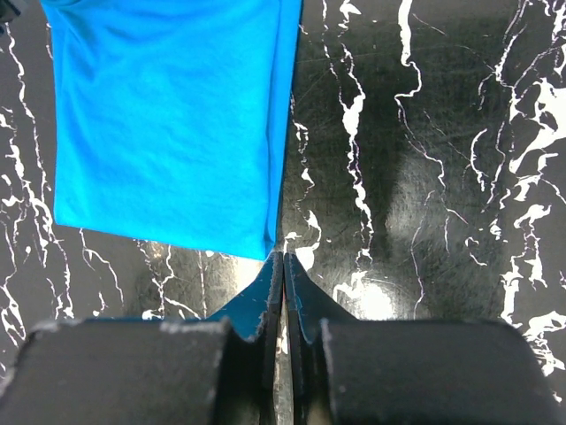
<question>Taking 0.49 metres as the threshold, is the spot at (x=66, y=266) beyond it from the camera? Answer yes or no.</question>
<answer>no</answer>
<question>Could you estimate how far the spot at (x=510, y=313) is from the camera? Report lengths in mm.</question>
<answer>241</answer>
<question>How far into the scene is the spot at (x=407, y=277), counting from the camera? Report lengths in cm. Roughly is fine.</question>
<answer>25</answer>
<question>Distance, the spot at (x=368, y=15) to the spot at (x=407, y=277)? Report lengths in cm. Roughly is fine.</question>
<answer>18</answer>
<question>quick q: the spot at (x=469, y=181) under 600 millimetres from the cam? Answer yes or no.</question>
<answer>yes</answer>
